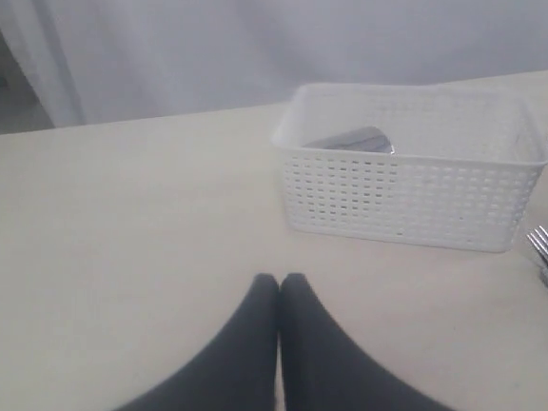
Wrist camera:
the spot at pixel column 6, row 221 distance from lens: 47.3 centimeters.
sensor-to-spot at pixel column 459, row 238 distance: 39.6 centimeters.
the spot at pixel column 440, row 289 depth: 36.3 centimeters.
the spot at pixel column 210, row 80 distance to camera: 76.1 centimeters.
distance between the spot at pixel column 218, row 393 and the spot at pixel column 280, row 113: 60.9 centimeters.
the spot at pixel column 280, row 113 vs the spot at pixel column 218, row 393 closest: The spot at pixel column 218, row 393.
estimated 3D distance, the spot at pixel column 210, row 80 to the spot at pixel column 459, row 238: 50.4 centimeters.
